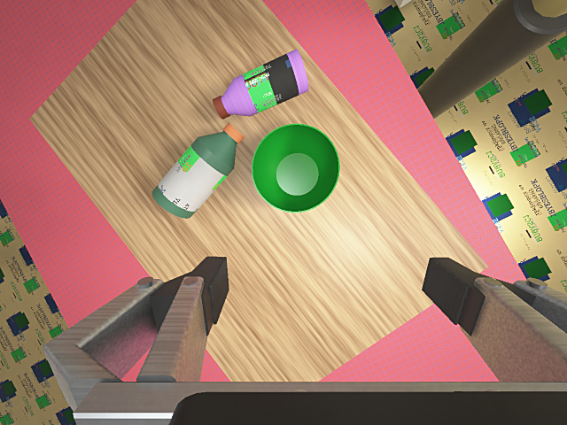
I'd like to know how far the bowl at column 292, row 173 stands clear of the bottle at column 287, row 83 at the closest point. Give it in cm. 5 cm
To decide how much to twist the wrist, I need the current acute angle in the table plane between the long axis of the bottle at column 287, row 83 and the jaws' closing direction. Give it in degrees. 21°
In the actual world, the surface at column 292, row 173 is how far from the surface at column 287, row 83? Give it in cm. 12 cm
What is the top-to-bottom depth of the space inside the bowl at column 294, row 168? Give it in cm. 6 cm
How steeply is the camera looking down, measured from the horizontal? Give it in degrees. 83°
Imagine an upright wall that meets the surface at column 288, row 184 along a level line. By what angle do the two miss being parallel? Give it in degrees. 90°
